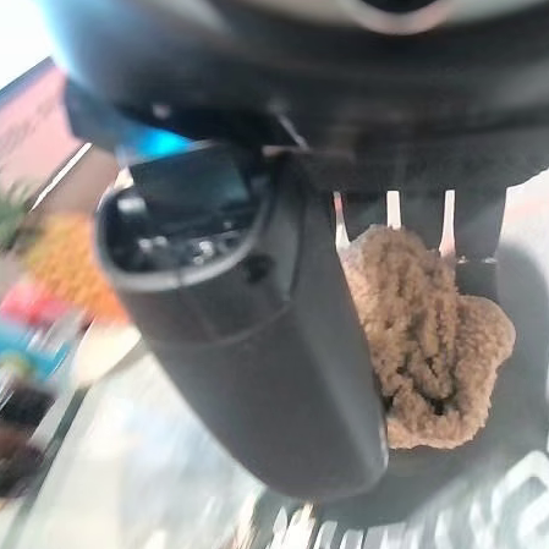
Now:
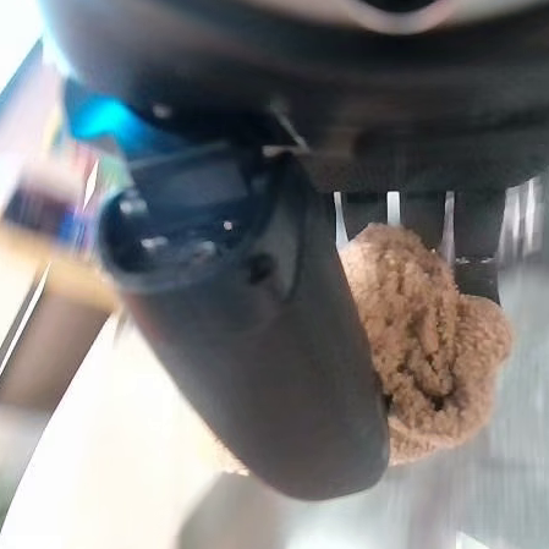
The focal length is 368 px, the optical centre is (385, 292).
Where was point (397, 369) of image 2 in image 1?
moved
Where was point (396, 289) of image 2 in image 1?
moved
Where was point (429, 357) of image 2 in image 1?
moved
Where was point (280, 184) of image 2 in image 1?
on the gripper
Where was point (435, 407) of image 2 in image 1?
moved
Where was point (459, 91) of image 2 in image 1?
on the gripper
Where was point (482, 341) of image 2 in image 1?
moved
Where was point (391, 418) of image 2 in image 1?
moved
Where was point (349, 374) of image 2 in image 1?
on the gripper
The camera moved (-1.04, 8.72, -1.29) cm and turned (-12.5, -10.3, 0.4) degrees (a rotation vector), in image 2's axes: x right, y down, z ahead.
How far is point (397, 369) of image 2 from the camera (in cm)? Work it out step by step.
Match in image 1: it moved, so can't triangulate
Depth by eye ≈ 8.2 cm
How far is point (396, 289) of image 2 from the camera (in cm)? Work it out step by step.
Match in image 1: it moved, so can't triangulate
Depth by eye ≈ 8.4 cm
